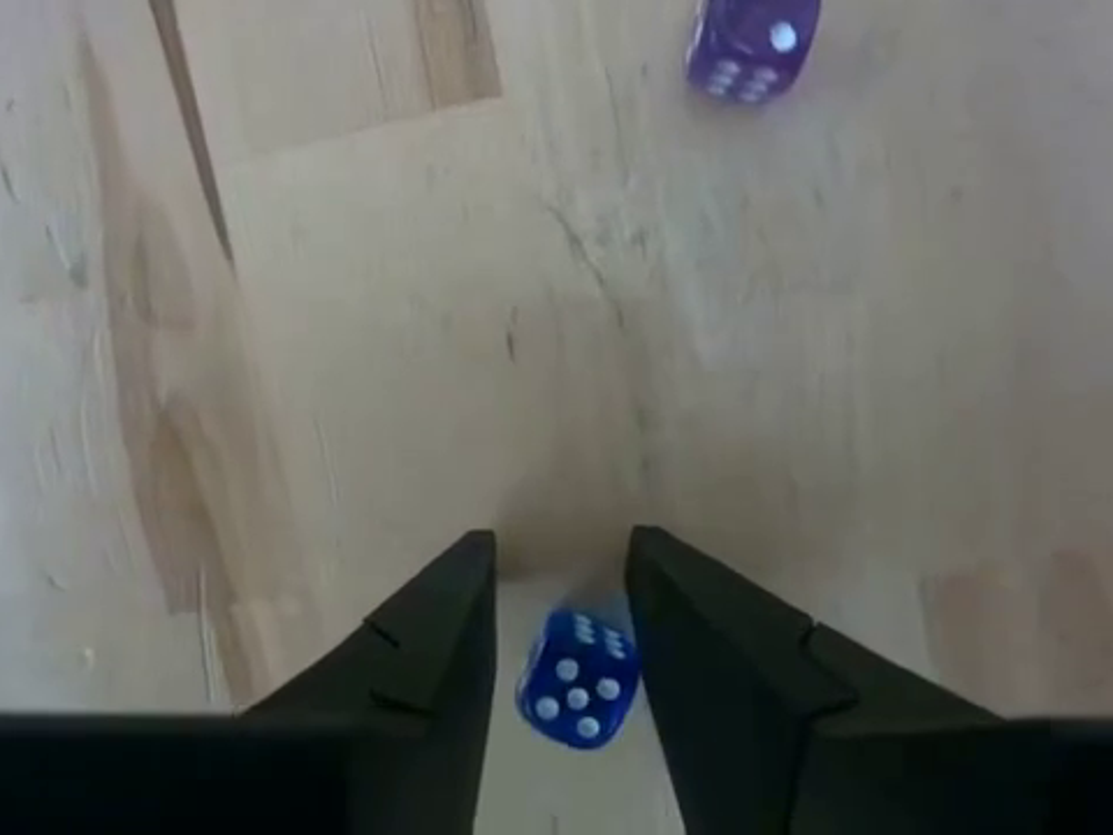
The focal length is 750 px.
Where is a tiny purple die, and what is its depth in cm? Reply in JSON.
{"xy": [754, 33], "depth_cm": 9.1}
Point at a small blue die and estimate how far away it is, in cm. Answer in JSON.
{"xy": [578, 683], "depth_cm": 10.4}
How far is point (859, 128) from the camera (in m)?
0.10
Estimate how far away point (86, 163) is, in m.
0.11
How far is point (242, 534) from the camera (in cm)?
11.3
